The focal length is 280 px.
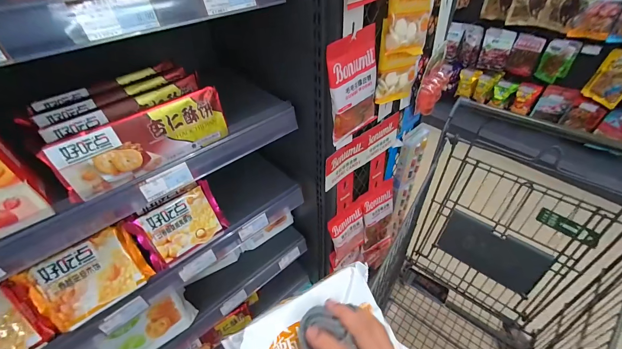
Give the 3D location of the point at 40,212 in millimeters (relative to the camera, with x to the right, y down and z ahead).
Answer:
(-338, 48, 344)

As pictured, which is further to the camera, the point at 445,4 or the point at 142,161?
the point at 445,4

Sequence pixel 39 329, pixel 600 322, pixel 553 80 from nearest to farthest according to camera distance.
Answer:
1. pixel 39 329
2. pixel 600 322
3. pixel 553 80

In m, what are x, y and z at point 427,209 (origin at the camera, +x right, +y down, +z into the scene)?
(0.383, 0.116, 0.908)

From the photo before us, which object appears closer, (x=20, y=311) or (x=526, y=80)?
(x=20, y=311)

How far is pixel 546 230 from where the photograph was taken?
0.71 metres

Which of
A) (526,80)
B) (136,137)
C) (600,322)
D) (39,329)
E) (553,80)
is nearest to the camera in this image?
(136,137)

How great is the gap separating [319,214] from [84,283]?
0.50 metres

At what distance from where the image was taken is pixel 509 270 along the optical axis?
2.813 feet

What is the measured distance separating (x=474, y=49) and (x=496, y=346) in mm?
1833

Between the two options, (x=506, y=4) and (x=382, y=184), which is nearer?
(x=382, y=184)

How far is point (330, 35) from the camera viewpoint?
442 mm

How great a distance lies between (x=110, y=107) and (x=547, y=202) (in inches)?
37.61

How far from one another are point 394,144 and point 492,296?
0.57 meters

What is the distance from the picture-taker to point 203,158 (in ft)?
1.53

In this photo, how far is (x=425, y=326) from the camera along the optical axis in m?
0.85

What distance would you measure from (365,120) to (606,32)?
5.491 ft

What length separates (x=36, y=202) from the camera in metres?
0.34

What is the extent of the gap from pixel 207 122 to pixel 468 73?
2.03 meters

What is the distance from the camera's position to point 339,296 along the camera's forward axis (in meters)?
0.33

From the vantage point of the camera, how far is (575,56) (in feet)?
4.97

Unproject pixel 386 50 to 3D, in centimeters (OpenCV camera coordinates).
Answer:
(13.8, -22.7, 50.4)

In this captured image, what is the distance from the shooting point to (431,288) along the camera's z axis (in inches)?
38.55
